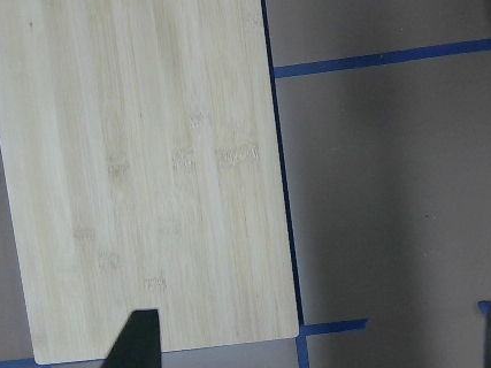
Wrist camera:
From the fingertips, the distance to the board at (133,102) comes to 14 inches.
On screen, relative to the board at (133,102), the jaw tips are lower.
